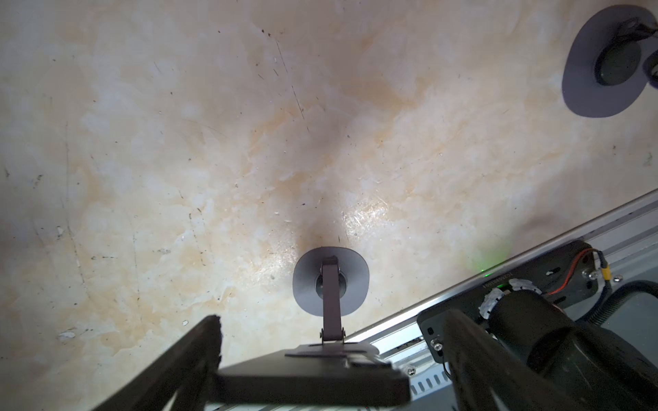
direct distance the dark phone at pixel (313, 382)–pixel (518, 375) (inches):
2
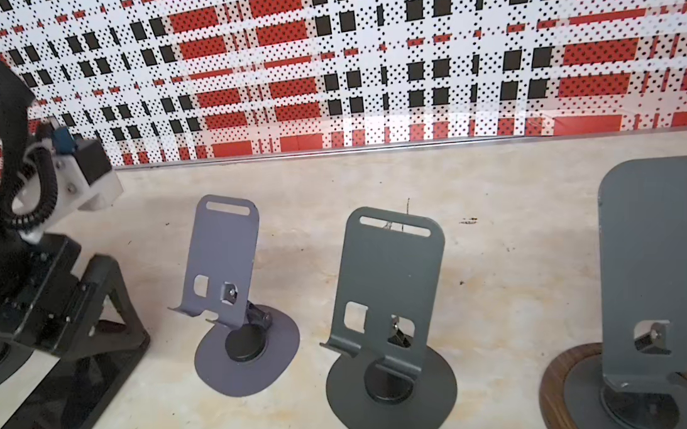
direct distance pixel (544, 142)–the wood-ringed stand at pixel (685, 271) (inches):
13
